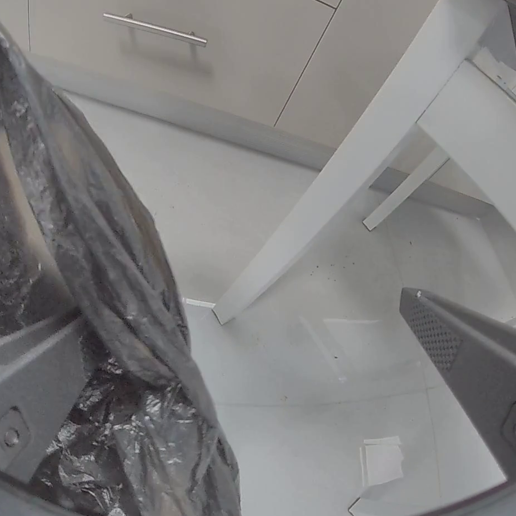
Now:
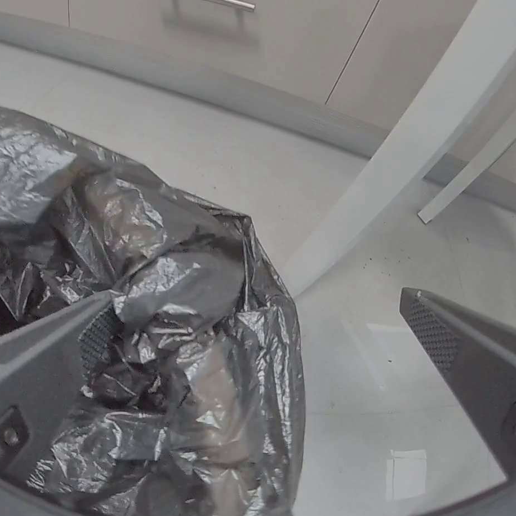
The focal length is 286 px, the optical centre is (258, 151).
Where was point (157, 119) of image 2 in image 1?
[117, 140]
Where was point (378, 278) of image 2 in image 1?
[324, 284]
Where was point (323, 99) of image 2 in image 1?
[272, 121]
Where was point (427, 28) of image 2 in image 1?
[368, 59]
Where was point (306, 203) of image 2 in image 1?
[258, 217]
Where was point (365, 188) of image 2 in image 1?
[292, 227]
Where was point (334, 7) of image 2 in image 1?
[281, 41]
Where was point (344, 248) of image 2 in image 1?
[281, 271]
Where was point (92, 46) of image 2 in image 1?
[52, 67]
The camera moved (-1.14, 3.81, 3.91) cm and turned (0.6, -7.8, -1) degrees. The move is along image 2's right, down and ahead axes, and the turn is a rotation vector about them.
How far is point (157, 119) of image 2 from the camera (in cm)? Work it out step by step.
Match in image 1: (117, 140)
Lens distortion: too large to triangulate
Depth ~ 48.7 cm
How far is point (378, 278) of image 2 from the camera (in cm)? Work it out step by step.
Match in image 1: (324, 284)
Lens distortion: too large to triangulate
Depth ~ 38.9 cm
